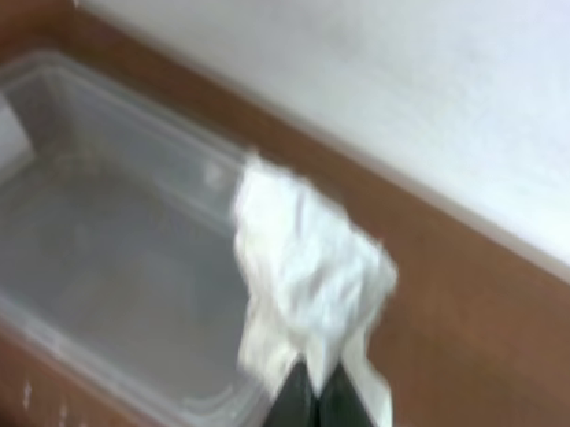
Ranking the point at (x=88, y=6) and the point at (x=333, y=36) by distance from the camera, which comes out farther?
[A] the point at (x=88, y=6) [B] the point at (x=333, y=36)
A

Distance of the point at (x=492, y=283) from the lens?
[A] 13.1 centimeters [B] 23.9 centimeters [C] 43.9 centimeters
C

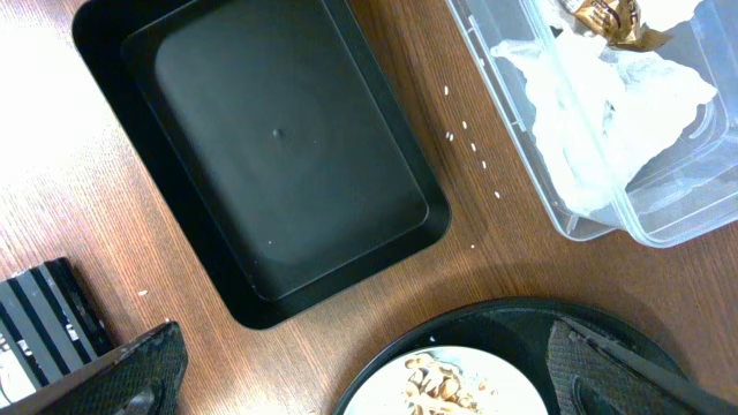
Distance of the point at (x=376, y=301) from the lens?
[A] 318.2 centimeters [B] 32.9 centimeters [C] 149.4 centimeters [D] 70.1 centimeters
B

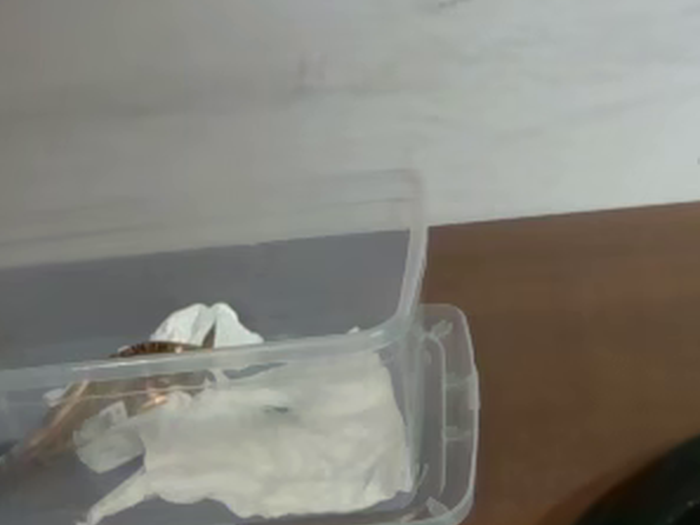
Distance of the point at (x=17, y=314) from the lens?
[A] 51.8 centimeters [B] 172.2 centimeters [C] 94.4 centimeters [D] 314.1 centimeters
A

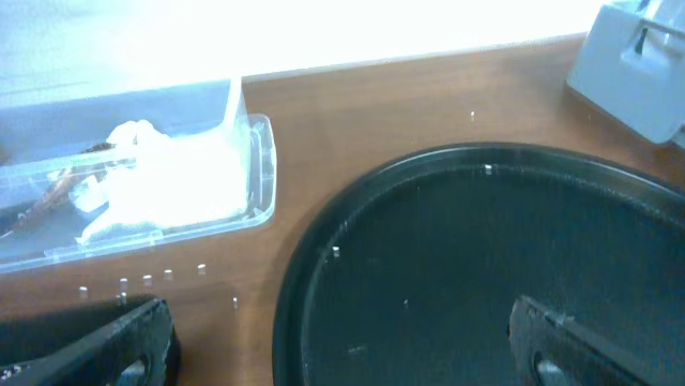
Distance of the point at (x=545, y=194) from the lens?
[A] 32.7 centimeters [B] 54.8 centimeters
A

